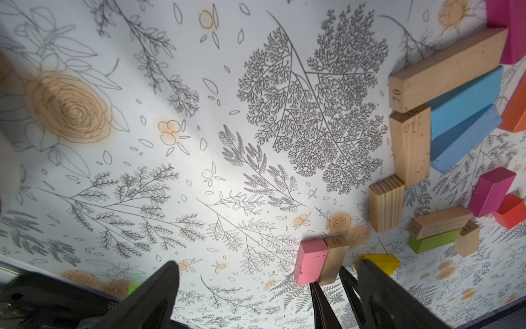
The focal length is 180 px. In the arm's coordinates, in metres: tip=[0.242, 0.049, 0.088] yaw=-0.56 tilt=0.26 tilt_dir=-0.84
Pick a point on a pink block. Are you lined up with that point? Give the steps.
Pink block: pixel (313, 251)
Where the gripper would land: (243, 180)
Error right in the image ≈ 0.068 m
Error up in the image ≈ -0.091 m
Image right, in the arm's axes = (cos(yaw), sin(yaw)) = (cos(-0.56), sin(-0.56)) = (0.847, -0.531)
Image up, in the arm's axes = (-sin(yaw), cos(yaw)) = (0.531, 0.847)
Move = error right × image right + error up × image up = 0.068 × (0.847, -0.531) + (-0.091) × (0.531, 0.847) = (0.009, -0.113) m
Target = tip + move = (0.242, 0.049) + (0.009, -0.113) = (0.251, -0.064) m
Distance to move = √(0.009² + (-0.113)²) = 0.113 m
Lined up (within 0.02 m)? 0.113 ≥ 0.02, so no
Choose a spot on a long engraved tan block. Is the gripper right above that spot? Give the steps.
Long engraved tan block: pixel (472, 57)
Where the gripper would land: (243, 180)
Error right in the image ≈ 0.161 m
Error up in the image ≈ 0.084 m
Image right, in the arm's axes = (cos(yaw), sin(yaw)) = (cos(-0.56), sin(-0.56)) = (0.847, -0.531)
Image up, in the arm's axes = (-sin(yaw), cos(yaw)) = (0.531, 0.847)
Move = error right × image right + error up × image up = 0.161 × (0.847, -0.531) + 0.084 × (0.531, 0.847) = (0.181, -0.014) m
Target = tip + move = (0.242, 0.049) + (0.181, -0.014) = (0.423, 0.035) m
Distance to move = √(0.181² + (-0.014)²) = 0.182 m
Lined up (within 0.02 m)? 0.182 ≥ 0.02, so no
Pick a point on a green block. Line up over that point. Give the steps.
Green block: pixel (420, 246)
Where the gripper would land: (243, 180)
Error right in the image ≈ 0.226 m
Error up in the image ≈ -0.125 m
Image right, in the arm's axes = (cos(yaw), sin(yaw)) = (cos(-0.56), sin(-0.56)) = (0.847, -0.531)
Image up, in the arm's axes = (-sin(yaw), cos(yaw)) = (0.531, 0.847)
Move = error right × image right + error up × image up = 0.226 × (0.847, -0.531) + (-0.125) × (0.531, 0.847) = (0.125, -0.226) m
Target = tip + move = (0.242, 0.049) + (0.125, -0.226) = (0.367, -0.177) m
Distance to move = √(0.125² + (-0.226)²) = 0.258 m
Lined up to begin with (within 0.02 m)? 0.258 ≥ 0.02, so no
